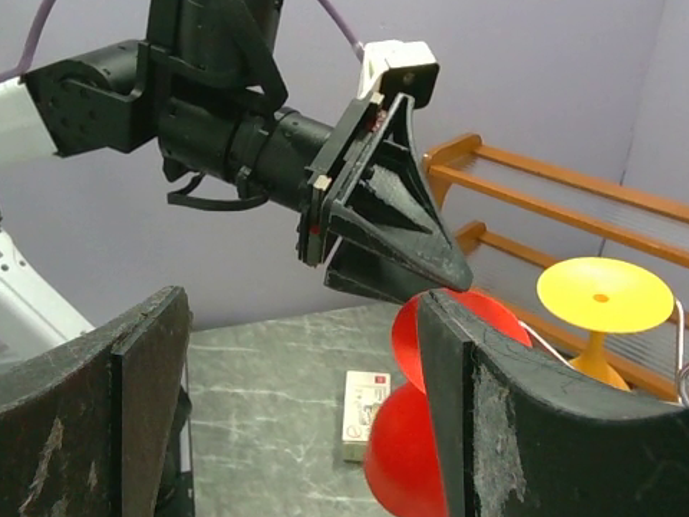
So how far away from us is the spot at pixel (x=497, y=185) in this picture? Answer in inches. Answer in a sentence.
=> The estimated depth of the spot at pixel (x=497, y=185) from the camera is 22.7 inches.
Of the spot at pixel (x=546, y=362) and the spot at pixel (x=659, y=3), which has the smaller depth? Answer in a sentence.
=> Of the two, the spot at pixel (x=546, y=362) and the spot at pixel (x=659, y=3), the one nearest the camera is the spot at pixel (x=546, y=362).
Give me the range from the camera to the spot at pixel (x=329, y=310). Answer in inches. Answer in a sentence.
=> Measured from the camera, the spot at pixel (x=329, y=310) is 34.9 inches away.
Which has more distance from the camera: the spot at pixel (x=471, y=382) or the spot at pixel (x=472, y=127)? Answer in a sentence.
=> Of the spot at pixel (x=472, y=127) and the spot at pixel (x=471, y=382), the one with the larger depth is the spot at pixel (x=472, y=127).
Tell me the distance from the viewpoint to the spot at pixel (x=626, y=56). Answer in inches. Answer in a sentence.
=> From the lens, the spot at pixel (x=626, y=56) is about 32.5 inches away.
